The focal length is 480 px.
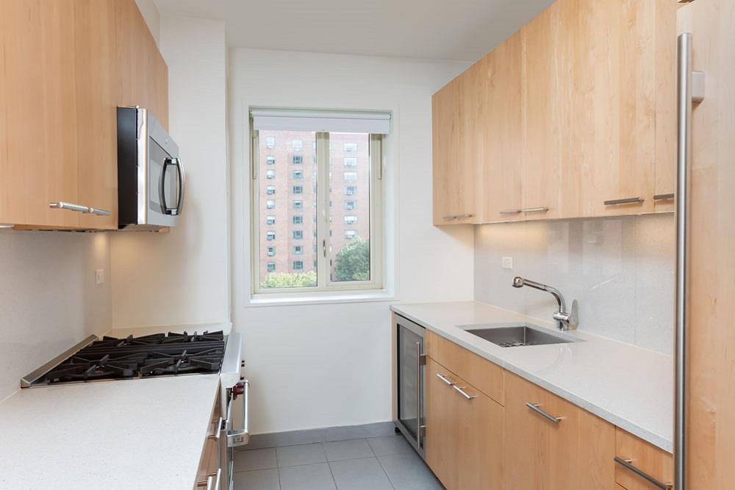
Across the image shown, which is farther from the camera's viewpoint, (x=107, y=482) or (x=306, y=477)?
(x=306, y=477)

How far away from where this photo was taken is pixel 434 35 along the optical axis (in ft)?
9.57

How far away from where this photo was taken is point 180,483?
93 centimetres

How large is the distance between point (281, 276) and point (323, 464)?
1255mm

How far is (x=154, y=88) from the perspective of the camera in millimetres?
2211

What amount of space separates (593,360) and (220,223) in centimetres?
204

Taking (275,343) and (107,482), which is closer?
(107,482)

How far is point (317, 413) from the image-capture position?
10.5ft

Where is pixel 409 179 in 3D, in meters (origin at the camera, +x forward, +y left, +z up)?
(3.31, -0.29, 0.45)

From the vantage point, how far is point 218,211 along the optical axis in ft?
9.05

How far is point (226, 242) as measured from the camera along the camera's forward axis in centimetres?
278

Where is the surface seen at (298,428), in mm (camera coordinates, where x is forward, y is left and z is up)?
(3164, 456, -1217)

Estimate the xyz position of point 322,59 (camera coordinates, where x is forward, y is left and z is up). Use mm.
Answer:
(3154, 299, 1227)

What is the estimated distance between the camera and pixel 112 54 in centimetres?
151

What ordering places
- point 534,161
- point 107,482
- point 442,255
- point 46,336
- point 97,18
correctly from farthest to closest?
point 442,255
point 534,161
point 46,336
point 97,18
point 107,482

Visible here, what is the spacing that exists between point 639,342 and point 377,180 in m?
2.05

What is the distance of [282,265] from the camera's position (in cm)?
336

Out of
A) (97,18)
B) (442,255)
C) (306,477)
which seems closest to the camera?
(97,18)

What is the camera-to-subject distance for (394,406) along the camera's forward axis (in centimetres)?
328

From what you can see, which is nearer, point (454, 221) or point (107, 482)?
point (107, 482)

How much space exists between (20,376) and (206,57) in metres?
1.91

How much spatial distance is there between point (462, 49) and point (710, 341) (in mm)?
2697

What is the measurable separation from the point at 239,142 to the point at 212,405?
2.02 m
